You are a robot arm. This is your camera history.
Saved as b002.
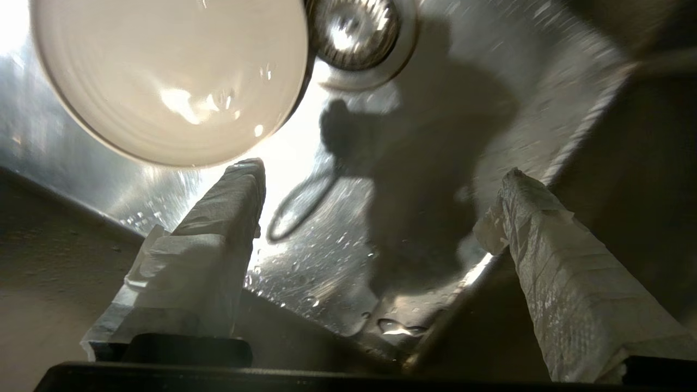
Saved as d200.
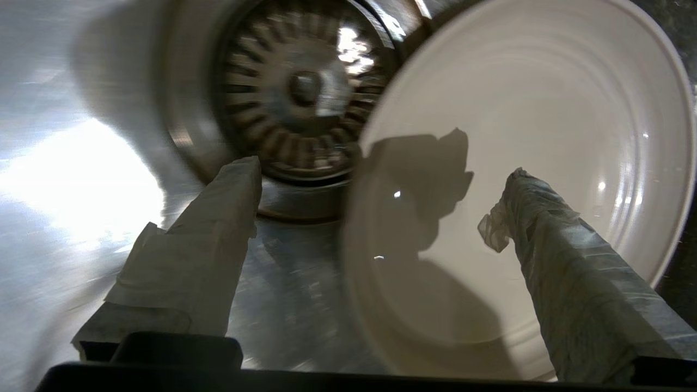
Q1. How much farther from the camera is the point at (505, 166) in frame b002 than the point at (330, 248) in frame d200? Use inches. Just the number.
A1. 6.1

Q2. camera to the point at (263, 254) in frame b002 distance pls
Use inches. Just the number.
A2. 14.6

